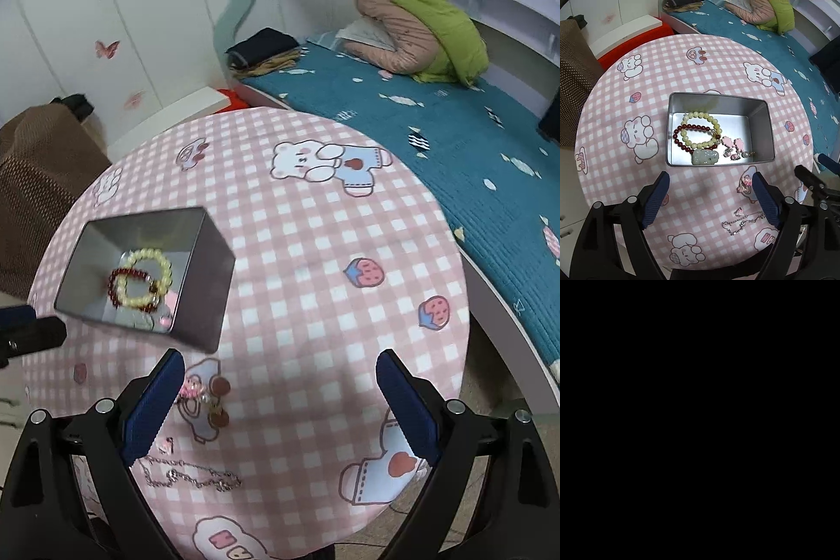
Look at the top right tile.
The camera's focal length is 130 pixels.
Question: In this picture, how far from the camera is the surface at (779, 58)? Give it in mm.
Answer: 721 millimeters

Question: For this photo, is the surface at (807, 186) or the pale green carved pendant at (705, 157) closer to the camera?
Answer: the surface at (807, 186)

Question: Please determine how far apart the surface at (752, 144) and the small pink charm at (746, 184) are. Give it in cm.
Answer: 7.3 centimeters

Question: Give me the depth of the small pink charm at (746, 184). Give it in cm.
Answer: 20.9 centimeters

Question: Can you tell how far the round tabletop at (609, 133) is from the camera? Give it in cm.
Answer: 20.3 centimeters

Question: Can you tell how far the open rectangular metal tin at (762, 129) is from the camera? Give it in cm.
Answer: 19.4 centimeters

